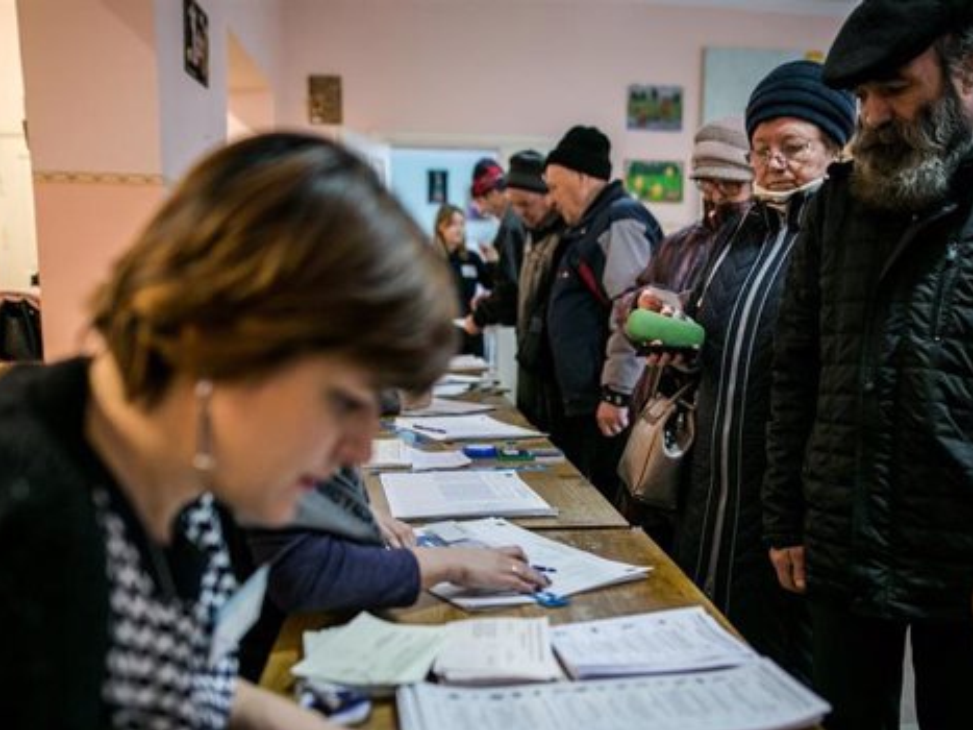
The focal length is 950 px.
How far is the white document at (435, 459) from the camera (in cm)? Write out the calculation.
Edges: (409, 459), (472, 462)
Actual size ≈ 15.2 cm
Apparent size = √((472 - 409)² + (462 - 459)²) = 63 px
Distance = focal length × actual size / apparent size = 950 × 15.2 / 63 = 229.2 cm
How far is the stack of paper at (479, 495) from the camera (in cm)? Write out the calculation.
Edges: (384, 497), (539, 494)
Actual size ≈ 31.9 cm
Apparent size = √((539 - 384)² + (497 - 494)²) = 155 px
Distance = focal length × actual size / apparent size = 950 × 31.9 / 155 = 195.5 cm
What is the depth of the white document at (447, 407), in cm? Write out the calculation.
Edges: (402, 406), (495, 406)
Actual size ≈ 30.4 cm
Apparent size = 495 - 402 = 93 px
Distance = focal length × actual size / apparent size = 950 × 30.4 / 93 = 310.5 cm
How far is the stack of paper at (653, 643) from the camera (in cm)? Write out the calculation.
Edges: (556, 657), (736, 637)
Actual size ≈ 22.7 cm
Apparent size = √((736 - 556)² + (657 - 637)²) = 181 px
Distance = focal length × actual size / apparent size = 950 × 22.7 / 181 = 119.1 cm
